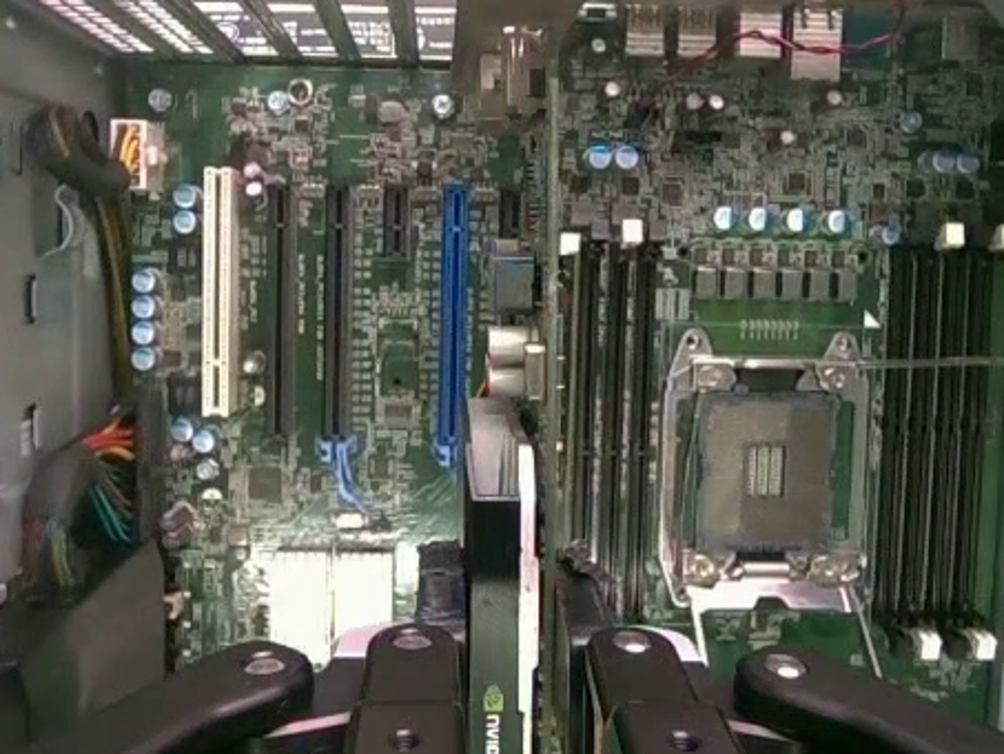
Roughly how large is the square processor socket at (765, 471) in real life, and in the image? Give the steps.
Real span ~ 5.7 cm
Edge pixels: (765, 393), (765, 548)
Span in the image = 548 - 393 = 155 px
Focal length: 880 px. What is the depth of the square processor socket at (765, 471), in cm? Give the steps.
Depth = focal length * real span / span in the image = 880 * 5.7 / 155 = 32.4 cm
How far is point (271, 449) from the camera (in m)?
0.315
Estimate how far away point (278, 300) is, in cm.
31.2
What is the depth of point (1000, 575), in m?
0.321
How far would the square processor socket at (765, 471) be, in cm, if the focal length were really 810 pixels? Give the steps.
Depth = focal length * real span / span in the image = 810 * 5.7 / 155 = 29.8 cm
